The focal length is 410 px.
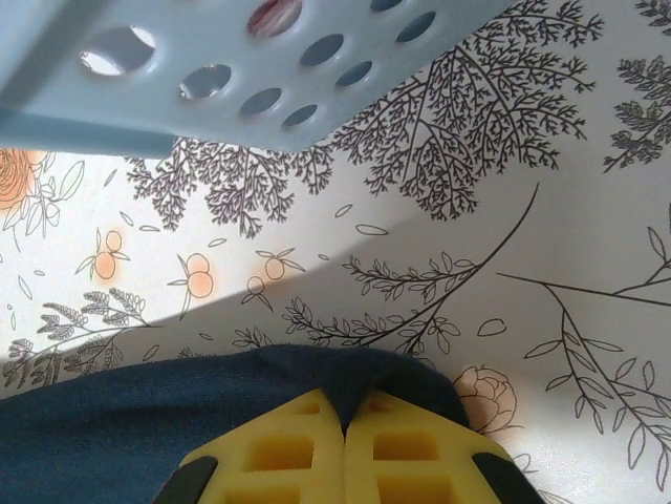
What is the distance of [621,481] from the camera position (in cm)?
9.1

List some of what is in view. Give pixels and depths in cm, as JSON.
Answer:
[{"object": "basket wall", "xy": [211, 63], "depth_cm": 6.1}]

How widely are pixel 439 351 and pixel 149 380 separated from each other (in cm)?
10.4

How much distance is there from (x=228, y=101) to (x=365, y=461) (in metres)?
0.06

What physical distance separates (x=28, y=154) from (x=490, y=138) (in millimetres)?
182

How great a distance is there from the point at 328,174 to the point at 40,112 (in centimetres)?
7.1

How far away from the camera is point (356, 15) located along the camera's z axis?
6.8 cm

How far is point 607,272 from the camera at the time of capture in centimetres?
8.8

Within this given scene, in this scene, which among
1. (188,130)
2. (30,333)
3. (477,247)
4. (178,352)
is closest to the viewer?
(188,130)

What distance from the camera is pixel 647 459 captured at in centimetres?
8.8

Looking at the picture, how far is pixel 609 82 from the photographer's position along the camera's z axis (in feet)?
0.28

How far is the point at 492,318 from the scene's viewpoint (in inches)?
3.90

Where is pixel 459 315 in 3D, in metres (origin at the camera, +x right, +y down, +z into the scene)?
(0.030, 0.016, 0.102)

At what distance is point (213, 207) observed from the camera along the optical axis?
0.431 feet

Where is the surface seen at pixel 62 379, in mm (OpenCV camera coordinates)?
(-118, 55, 173)

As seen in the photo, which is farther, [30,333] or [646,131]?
[30,333]

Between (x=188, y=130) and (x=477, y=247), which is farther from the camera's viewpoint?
(x=477, y=247)

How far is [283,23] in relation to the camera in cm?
6.0
